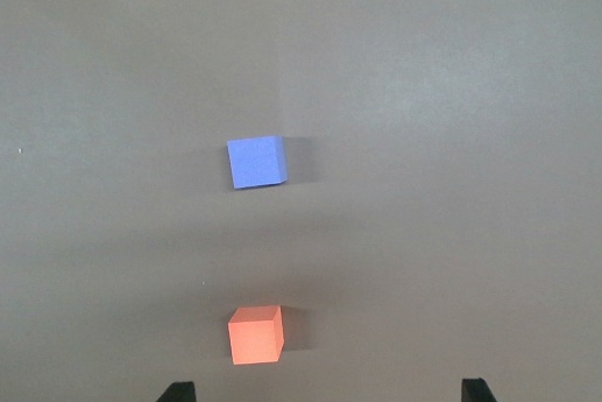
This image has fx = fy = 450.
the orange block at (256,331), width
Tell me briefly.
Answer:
Something like 0.070 m.
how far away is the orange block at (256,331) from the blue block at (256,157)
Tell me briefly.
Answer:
About 0.232 m, straight-line.
